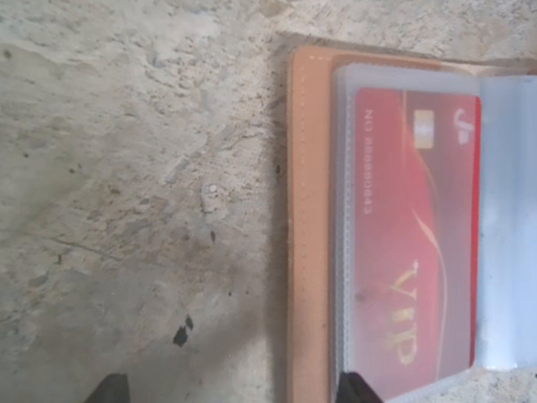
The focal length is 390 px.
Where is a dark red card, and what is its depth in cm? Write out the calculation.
Position in the image: (416, 145)
Endpoints: (412, 389), (416, 91)
Apparent span = sqrt((416 - 412)^2 + (389 - 91)^2) = 298 px
Physical span ≈ 8.5 cm
Distance = focal length * physical span / apparent span = 390 * 8.5 / 298 = 11.1 cm
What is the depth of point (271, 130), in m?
0.110
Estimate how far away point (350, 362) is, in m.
0.111
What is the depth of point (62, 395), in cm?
9.3
